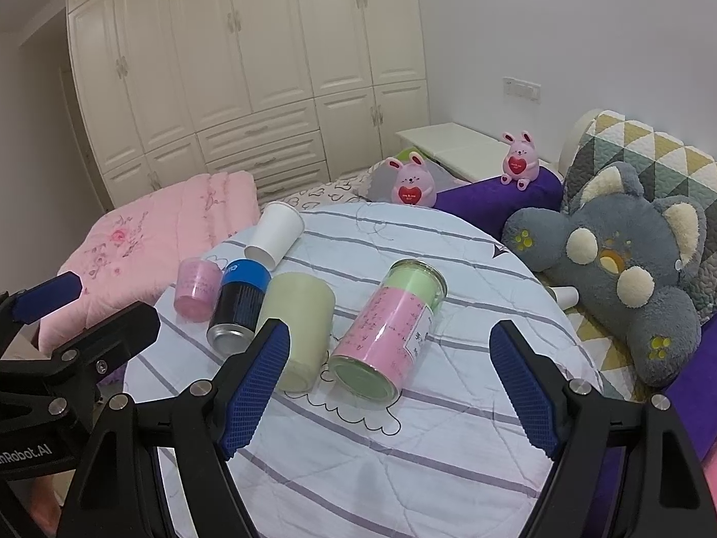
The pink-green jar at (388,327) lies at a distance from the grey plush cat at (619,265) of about 24 inches.
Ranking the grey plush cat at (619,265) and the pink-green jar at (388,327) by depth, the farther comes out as the grey plush cat.
